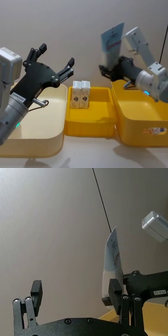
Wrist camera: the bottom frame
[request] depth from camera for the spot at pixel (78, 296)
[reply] about 55.1 cm
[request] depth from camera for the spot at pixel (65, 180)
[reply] about 57.3 cm
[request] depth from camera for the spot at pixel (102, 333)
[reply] about 11.6 cm
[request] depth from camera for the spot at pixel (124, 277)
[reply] about 38.3 cm
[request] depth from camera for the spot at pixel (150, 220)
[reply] about 25.0 cm
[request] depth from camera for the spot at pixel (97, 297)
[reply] about 59.0 cm
